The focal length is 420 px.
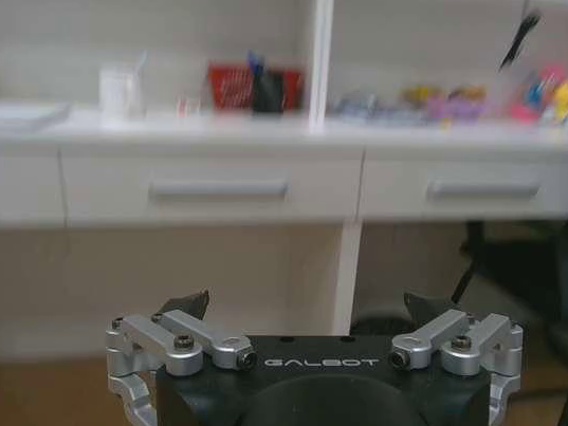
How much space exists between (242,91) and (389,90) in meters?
0.448

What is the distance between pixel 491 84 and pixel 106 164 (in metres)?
1.118

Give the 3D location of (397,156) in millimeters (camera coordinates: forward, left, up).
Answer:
(682, -186, 93)

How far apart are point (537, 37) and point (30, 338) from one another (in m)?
1.711

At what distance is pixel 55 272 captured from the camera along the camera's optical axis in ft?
3.659

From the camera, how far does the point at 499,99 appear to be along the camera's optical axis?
123.8cm

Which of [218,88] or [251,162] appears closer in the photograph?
[251,162]

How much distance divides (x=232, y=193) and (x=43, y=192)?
0.268m

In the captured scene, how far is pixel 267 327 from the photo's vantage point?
1.283 m

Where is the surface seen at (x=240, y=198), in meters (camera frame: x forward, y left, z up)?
(0.648, 0.068, 0.023)

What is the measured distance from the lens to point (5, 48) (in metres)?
0.963

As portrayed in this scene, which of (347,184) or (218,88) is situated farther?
(218,88)

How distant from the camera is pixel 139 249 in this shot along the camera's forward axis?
1.128 metres

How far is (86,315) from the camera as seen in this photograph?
117.5cm

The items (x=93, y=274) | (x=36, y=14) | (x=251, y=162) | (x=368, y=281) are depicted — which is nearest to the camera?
(x=251, y=162)

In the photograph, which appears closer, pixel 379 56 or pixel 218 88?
pixel 218 88

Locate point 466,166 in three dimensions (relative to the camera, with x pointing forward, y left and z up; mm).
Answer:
(711, -316, 80)

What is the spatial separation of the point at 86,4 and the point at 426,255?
1.186m

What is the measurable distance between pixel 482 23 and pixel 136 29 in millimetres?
936

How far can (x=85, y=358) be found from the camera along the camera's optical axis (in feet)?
3.963

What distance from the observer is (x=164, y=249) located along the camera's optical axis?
1.139 m

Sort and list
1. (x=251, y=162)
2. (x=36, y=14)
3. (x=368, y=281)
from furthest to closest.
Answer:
(x=368, y=281) → (x=36, y=14) → (x=251, y=162)

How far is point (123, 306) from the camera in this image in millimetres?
1182
